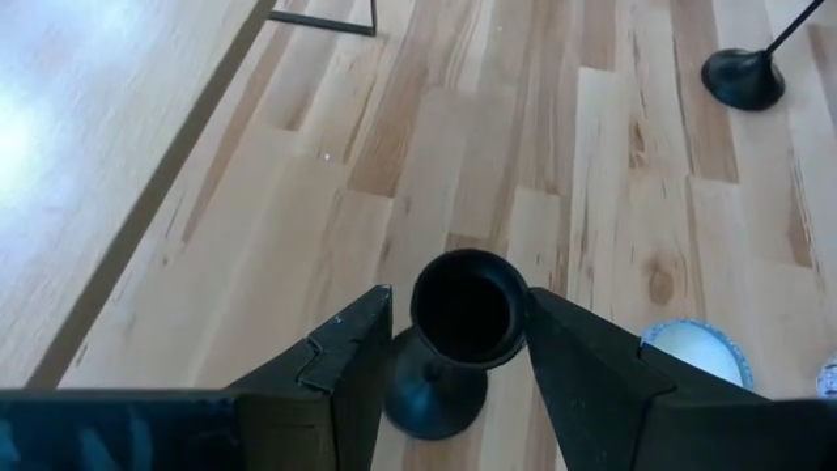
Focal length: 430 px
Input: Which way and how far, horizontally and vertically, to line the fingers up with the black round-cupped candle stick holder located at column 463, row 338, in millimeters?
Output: 2 mm right / 11 mm down
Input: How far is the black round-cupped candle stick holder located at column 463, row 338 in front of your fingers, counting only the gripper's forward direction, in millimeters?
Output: 5 mm
